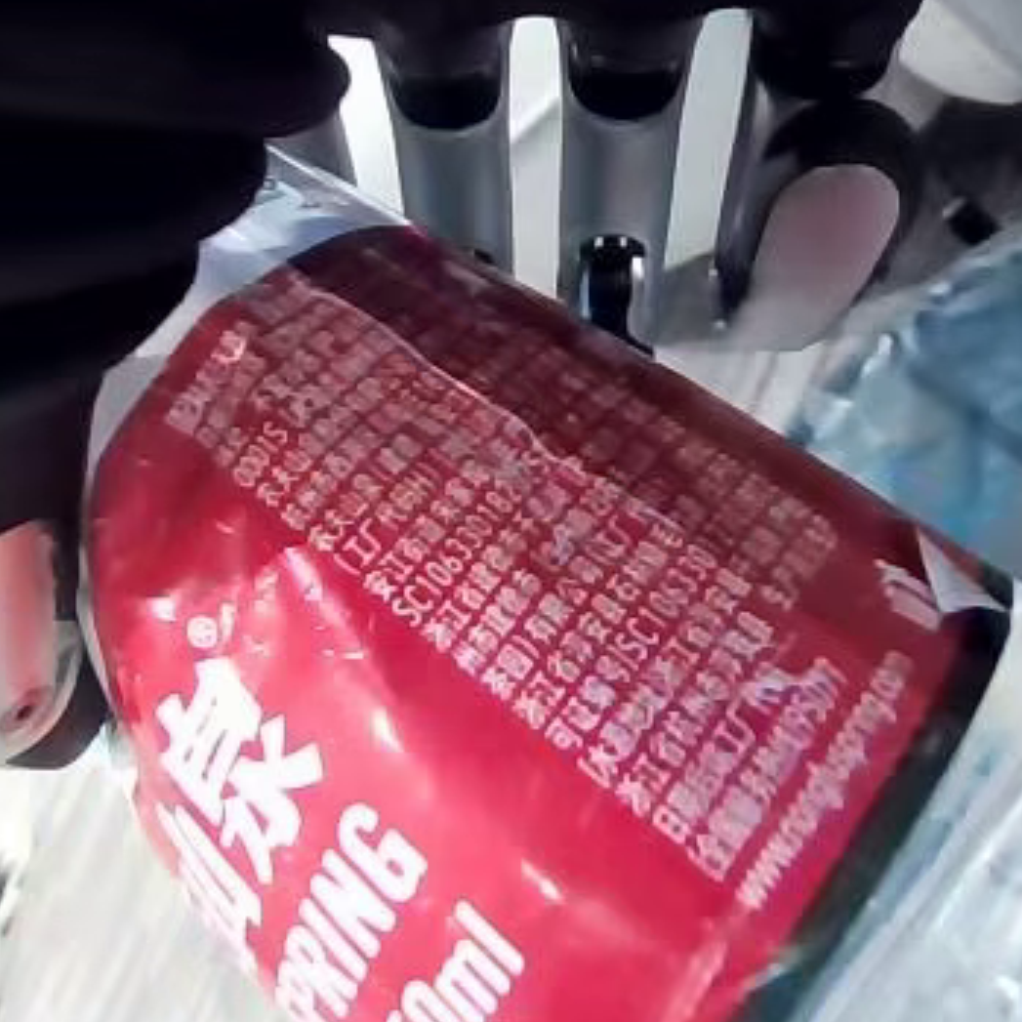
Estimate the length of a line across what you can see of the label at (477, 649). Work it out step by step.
Actual span ~ 6.5 cm
Endpoints: (267, 984), (657, 364)
Span in pixels = sqrt((657 - 267)**2 + (984 - 364)**2) = 732 px
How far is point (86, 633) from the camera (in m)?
0.09
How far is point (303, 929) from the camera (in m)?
0.07
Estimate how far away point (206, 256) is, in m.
0.08
